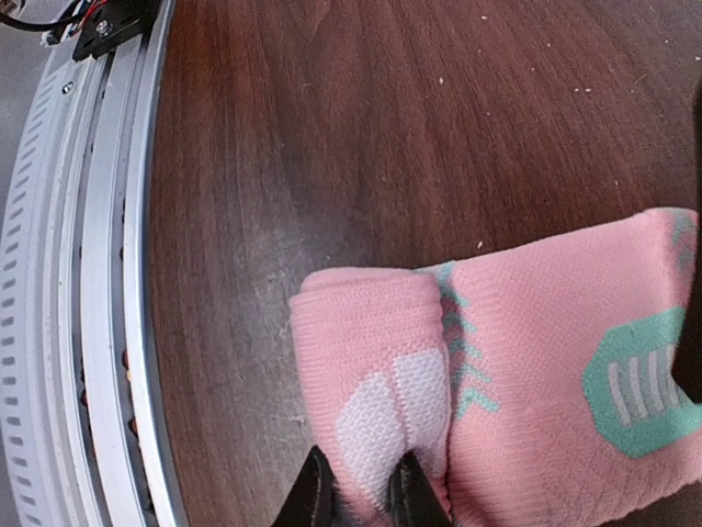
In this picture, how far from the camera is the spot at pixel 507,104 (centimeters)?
12.5 cm
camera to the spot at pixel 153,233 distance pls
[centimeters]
13.9 cm
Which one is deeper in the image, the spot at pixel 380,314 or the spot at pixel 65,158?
the spot at pixel 65,158
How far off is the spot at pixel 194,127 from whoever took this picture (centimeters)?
14.9 cm
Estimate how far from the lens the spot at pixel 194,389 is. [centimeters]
12.0 cm
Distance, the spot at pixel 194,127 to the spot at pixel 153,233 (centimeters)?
5.0 cm
